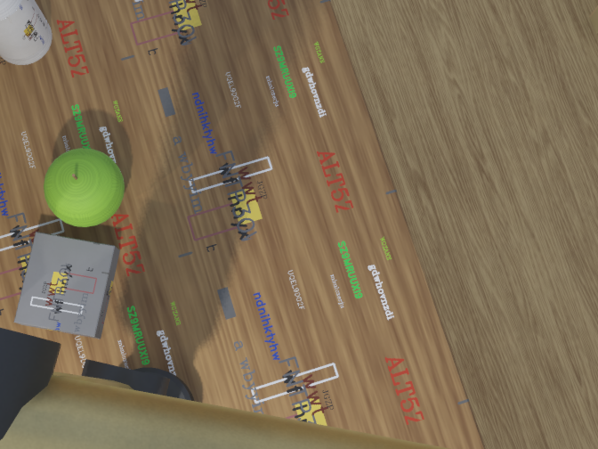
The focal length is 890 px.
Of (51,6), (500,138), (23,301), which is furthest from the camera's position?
(500,138)

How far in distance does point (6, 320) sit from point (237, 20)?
0.348 meters

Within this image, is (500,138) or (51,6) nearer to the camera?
(51,6)

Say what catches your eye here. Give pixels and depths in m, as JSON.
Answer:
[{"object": "box", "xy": [67, 285], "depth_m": 0.765}]

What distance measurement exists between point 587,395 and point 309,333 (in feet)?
3.353

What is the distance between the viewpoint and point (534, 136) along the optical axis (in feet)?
5.704

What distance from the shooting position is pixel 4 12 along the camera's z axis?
2.401 feet

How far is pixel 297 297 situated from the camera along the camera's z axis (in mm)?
792

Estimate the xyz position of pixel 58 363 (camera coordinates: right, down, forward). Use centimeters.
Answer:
(-21.0, 12.1, 77.7)

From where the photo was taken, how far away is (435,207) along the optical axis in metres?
1.706

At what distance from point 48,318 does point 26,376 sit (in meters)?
0.578

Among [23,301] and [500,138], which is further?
[500,138]

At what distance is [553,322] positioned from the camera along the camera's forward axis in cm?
166.6

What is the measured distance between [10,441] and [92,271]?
581 millimetres

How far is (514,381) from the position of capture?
1.642m

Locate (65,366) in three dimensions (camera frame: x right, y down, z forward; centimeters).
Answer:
(-20.4, 12.4, 77.6)

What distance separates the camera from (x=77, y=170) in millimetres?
748

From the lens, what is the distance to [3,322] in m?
0.783
